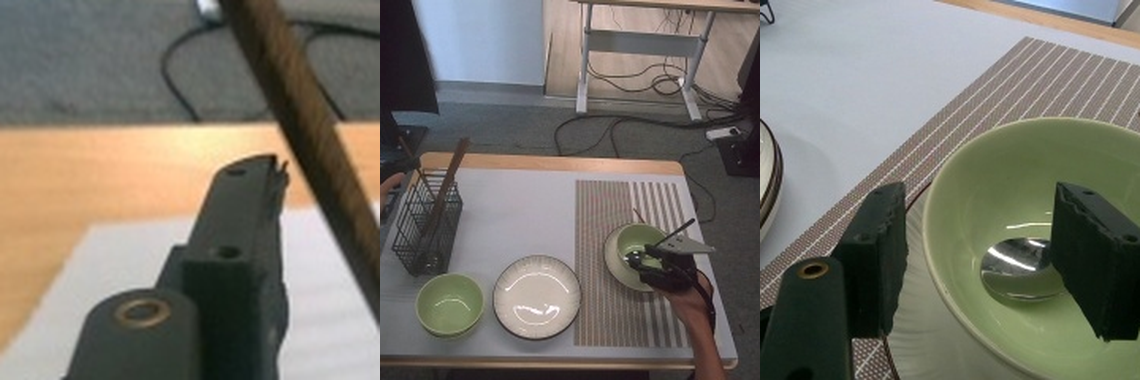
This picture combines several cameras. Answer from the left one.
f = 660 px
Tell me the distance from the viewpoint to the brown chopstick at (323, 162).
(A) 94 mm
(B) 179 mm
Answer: A
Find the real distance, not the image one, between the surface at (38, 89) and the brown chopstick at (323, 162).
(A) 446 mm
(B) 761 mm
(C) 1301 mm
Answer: C
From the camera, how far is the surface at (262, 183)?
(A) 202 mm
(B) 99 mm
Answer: B
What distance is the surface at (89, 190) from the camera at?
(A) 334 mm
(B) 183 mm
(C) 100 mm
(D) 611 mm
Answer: A
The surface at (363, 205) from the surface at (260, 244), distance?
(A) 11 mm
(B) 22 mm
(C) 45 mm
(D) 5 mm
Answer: B
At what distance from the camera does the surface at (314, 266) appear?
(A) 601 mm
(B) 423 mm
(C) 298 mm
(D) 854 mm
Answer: C
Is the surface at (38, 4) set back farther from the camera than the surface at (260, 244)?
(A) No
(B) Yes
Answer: B
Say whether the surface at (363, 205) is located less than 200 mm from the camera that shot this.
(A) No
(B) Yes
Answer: B
